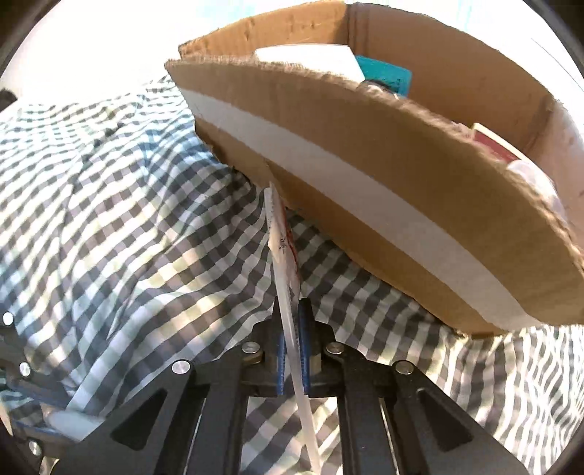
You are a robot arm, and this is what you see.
(1) Estimate how far from the lens pixel (344,278) is. Answer in cm.
Solution: 15.0 centimetres
(2) Tell me which of pixel (216,289) and pixel (169,405) is more distant from the lens.
Solution: pixel (216,289)
(3) Which is closest to the camera between pixel (312,289) and pixel (289,422)?
Solution: pixel (289,422)
(4) Estimate the distance that separates pixel (118,205) and pixel (312,289). Answer in cm.
Solution: 17.4 centimetres
(5) Along the viewing direction, how far away is pixel (353,309) in cm?
Solution: 14.3 centimetres
(6) How far does the camera sit from pixel (118,205) in cm?
Solution: 14.8 centimetres
(7) Straight-line distance, pixel (216,289) to pixel (169,405) in cm?
Solution: 11.1 centimetres
